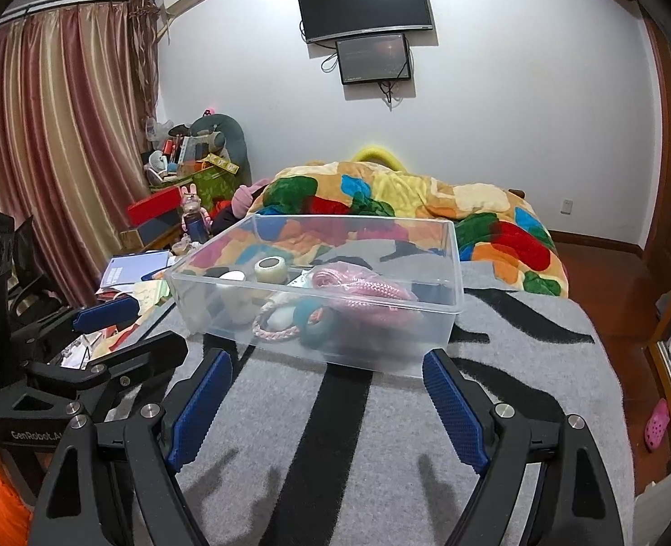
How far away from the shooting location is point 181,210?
45.88 inches

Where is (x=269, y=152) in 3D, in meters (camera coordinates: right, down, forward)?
(-0.450, -0.837, 1.773)

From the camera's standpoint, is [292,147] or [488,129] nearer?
[488,129]

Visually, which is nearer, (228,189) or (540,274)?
(540,274)

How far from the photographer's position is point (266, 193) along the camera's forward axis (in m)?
0.78

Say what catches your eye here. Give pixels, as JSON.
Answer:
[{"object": "wooden floor", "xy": [621, 288]}]

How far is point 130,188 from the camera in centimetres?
146.0

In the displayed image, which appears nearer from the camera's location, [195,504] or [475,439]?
[475,439]

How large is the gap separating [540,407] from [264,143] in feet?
6.50

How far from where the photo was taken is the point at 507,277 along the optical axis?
1.550ft

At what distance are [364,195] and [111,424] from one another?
814mm

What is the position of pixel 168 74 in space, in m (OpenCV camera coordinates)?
(-1.314, -1.608, 1.514)

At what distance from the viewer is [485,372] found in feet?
0.63

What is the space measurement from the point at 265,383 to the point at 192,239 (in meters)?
1.09

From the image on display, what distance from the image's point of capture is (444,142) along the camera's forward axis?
1443 millimetres

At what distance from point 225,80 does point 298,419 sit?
2106mm

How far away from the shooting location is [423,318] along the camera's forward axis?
17.0 centimetres

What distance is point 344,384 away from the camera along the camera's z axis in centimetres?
20.3
